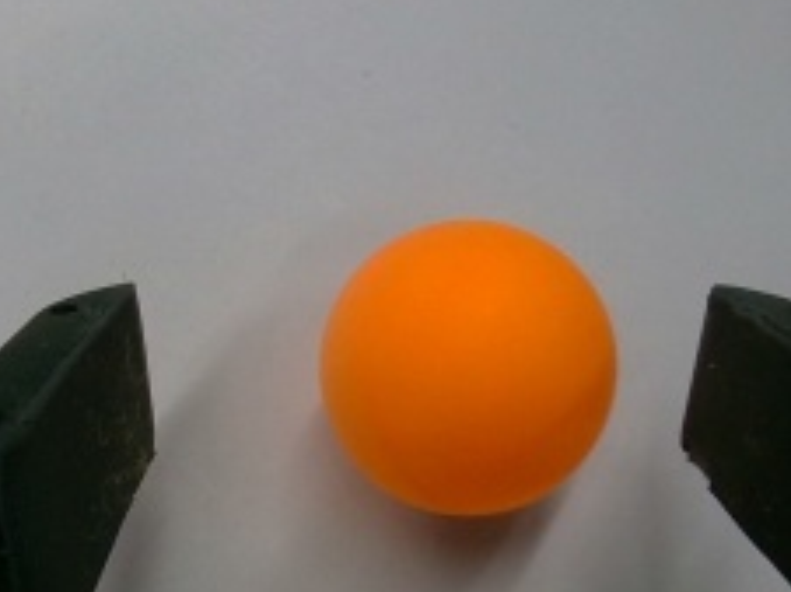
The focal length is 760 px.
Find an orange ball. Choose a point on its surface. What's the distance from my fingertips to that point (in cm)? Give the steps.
Where the fingertips would meet: at (404, 366), depth ≈ 10.8 cm
Orange ball: at (470, 369), depth ≈ 8.8 cm
Ahead = object depth - fingertip depth = 8.8 - 10.8 = -2.0 cm
Right of the fingertips ≈ 0.7 cm
Down from the fingertips ≈ 0.1 cm
Distance = √(ahead² + right² + down²) = √((-2.0)² + 0.7² + 0.1²) = 2.1 cm
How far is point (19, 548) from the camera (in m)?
0.073
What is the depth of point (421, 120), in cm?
15.0
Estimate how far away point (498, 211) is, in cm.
14.4
